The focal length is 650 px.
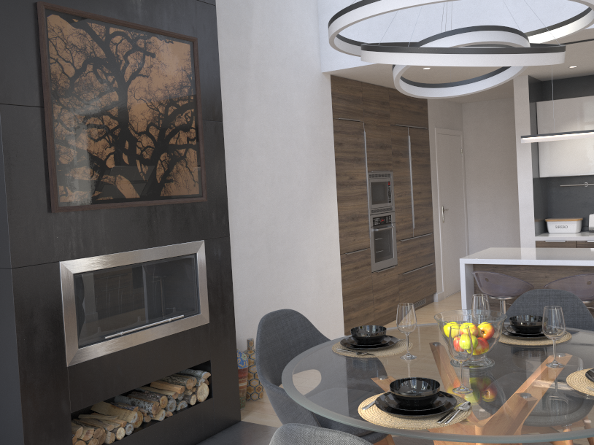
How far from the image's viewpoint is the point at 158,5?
3.70 metres

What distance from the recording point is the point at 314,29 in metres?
5.64

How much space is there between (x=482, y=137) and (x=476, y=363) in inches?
260

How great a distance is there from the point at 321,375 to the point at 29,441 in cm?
147

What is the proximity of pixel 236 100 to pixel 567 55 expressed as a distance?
114 inches

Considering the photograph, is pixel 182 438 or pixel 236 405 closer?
pixel 182 438

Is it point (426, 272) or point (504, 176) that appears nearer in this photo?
point (426, 272)

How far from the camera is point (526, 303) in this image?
11.0 feet

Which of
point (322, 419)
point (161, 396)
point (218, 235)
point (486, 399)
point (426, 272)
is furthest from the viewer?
point (426, 272)

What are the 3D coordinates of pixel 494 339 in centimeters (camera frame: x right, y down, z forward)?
(74, 44, 241)

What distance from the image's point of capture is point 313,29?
563 cm

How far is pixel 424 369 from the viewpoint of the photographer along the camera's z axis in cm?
247

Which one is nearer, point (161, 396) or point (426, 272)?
point (161, 396)

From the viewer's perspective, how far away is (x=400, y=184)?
23.1 feet

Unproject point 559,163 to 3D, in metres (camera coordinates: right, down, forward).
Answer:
(2.73, -0.62, 6.61)

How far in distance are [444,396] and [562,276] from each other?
3.23m

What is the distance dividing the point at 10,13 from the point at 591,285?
3899 mm

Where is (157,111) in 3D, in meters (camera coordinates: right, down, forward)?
(-0.78, -0.63, 3.66)

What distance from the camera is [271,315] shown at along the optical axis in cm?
316

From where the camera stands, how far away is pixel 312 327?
10.9 feet

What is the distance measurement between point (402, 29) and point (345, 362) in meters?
3.46

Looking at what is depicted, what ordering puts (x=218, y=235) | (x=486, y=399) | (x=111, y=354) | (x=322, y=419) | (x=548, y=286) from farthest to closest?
(x=548, y=286) → (x=218, y=235) → (x=111, y=354) → (x=322, y=419) → (x=486, y=399)

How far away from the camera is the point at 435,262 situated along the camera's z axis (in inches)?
308
